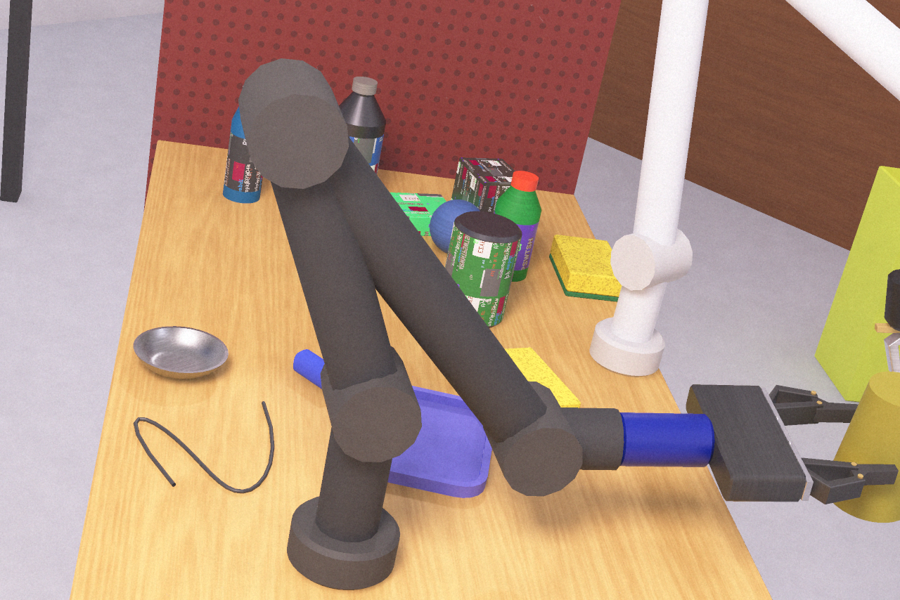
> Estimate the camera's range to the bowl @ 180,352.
Maybe 1.36 metres.
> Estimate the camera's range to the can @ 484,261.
Maybe 1.48 metres.
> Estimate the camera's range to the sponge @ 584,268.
Maybe 1.65 metres.
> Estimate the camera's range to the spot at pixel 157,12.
Maybe 5.42 metres.
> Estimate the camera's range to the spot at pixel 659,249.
Maybe 1.44 metres.
